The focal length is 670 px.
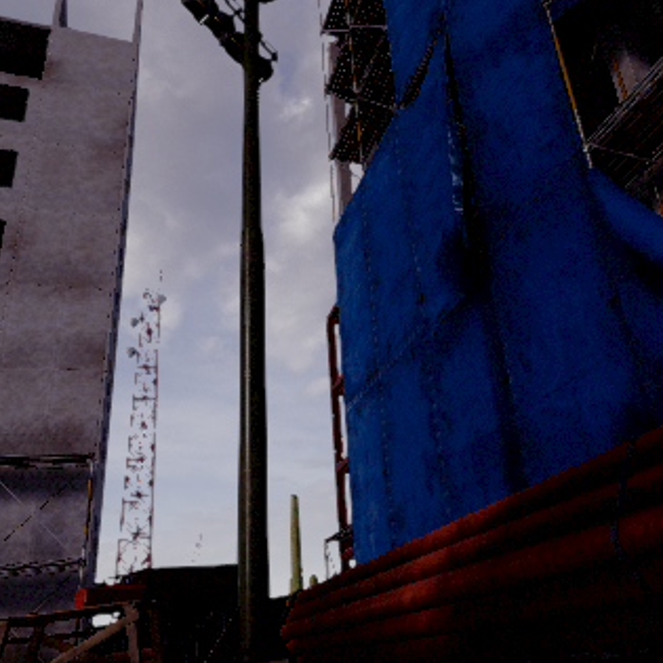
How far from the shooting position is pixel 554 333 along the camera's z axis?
12718mm

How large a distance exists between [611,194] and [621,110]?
1687 mm

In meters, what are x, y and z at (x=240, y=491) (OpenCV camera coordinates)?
(-1.01, 1.92, 8.68)

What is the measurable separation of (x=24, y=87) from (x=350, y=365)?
955 inches

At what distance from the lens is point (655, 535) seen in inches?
80.7

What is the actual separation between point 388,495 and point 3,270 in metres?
21.6

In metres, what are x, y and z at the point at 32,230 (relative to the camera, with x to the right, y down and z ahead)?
(-13.42, -4.81, 34.46)

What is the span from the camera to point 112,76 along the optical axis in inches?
1546

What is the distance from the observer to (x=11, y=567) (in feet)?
89.0

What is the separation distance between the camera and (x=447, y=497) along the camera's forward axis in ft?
56.1

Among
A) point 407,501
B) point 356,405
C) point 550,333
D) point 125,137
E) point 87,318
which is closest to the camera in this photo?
point 550,333

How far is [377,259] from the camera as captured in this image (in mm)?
23395

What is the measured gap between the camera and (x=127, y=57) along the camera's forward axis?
4008 centimetres

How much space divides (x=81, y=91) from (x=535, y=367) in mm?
33162

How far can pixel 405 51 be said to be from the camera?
71.9 ft

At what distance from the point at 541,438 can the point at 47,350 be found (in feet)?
82.7

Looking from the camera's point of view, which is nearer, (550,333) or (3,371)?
(550,333)

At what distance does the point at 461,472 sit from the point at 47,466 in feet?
66.2

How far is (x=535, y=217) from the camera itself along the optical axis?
13558mm

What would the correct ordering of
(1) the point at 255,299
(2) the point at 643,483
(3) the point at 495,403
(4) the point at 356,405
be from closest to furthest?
(2) the point at 643,483, (1) the point at 255,299, (3) the point at 495,403, (4) the point at 356,405

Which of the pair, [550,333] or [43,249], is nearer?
[550,333]

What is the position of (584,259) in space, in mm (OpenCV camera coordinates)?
(4724, -1330, 11869)

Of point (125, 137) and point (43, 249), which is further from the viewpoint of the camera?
point (125, 137)
